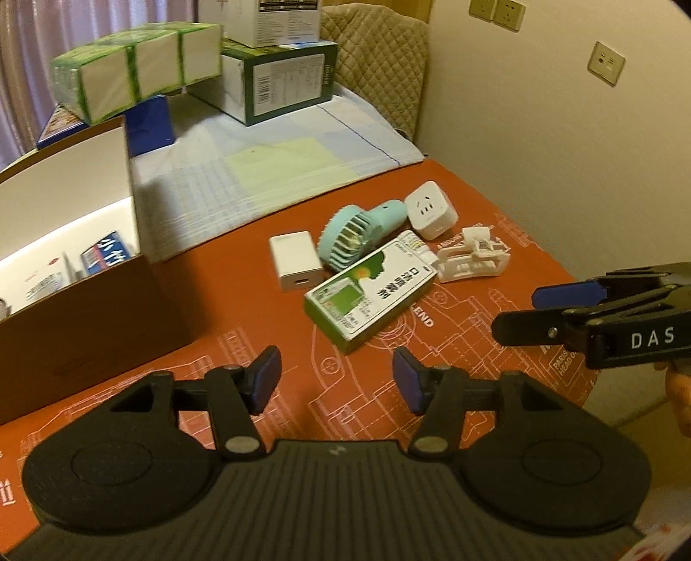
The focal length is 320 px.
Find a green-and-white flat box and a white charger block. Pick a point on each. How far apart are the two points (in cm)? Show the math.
Green-and-white flat box: at (369, 290), depth ≈ 25.9 cm
White charger block: at (296, 260), depth ≈ 28.0 cm
Offset in the image plane ≈ 6.7 cm
Depth offset = 28.0 - 25.9 = 2.1 cm
Distance = sqrt(offset in the image plane^2 + depth offset^2) = sqrt(6.7^2 + 2.1^2) = 7.0 cm
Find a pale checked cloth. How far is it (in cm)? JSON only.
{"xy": [277, 173], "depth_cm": 39.1}
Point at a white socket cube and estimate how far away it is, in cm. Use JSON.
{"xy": [431, 210], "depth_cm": 32.3}
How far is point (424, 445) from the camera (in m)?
0.06
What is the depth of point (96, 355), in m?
0.18
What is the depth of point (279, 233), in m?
0.33
